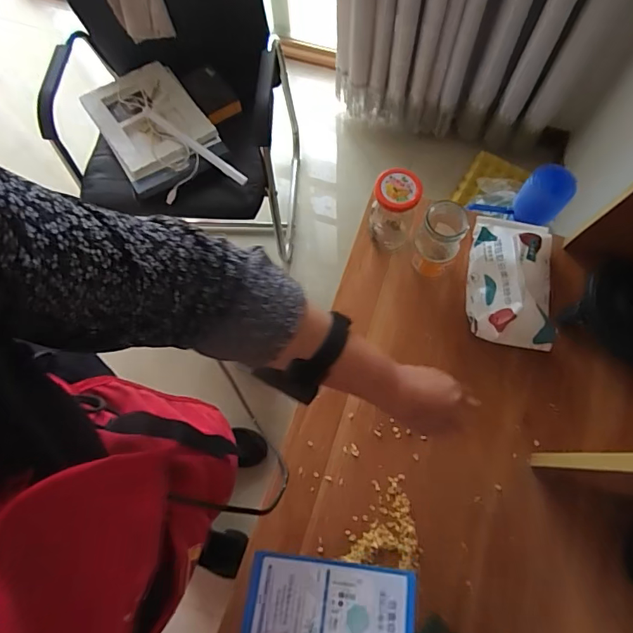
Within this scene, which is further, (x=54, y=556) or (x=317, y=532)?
(x=317, y=532)

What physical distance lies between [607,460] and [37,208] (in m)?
0.484

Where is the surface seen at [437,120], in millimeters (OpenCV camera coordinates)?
(424, -689, 1515)

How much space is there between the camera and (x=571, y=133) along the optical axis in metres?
1.463

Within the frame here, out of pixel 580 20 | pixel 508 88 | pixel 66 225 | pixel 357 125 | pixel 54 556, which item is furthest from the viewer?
pixel 357 125

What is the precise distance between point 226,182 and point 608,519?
3.117 feet

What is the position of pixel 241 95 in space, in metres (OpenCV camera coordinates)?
(-0.204, -0.604, 1.205)

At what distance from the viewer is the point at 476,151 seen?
1.566 metres

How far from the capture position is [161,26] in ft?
3.516

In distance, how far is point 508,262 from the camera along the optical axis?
0.586 m

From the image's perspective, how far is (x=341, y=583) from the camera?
0.410 m

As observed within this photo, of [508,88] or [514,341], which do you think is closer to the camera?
[514,341]

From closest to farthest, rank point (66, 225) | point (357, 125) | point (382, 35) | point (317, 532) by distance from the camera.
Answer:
point (66, 225) → point (317, 532) → point (382, 35) → point (357, 125)

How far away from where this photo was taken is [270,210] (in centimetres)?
119.2

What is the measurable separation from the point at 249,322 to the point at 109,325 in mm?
111

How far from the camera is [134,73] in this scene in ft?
3.651

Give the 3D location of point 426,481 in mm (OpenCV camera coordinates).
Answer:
(136, 200, 569)

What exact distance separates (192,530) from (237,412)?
84.9cm

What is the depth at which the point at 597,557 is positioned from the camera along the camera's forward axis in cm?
53.3

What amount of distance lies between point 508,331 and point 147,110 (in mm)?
978

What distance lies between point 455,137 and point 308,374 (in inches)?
56.78

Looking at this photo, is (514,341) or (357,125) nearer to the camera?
(514,341)

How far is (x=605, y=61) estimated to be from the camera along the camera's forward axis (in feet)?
3.929
